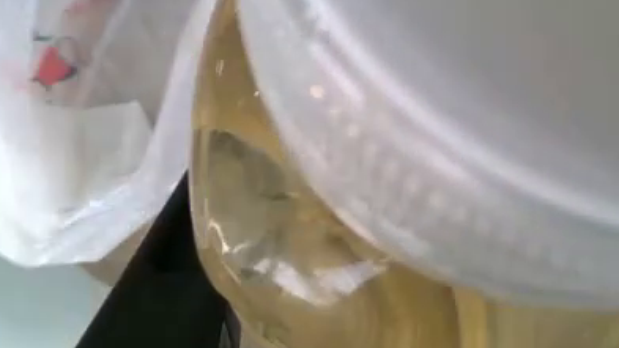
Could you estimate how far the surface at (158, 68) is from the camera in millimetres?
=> Approx. 379 mm.
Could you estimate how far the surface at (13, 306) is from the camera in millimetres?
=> Approx. 1622 mm.
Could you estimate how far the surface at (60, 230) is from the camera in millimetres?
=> Approx. 352 mm.
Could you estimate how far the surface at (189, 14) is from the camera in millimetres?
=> Approx. 348 mm.
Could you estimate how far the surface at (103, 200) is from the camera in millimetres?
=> Approx. 342 mm.
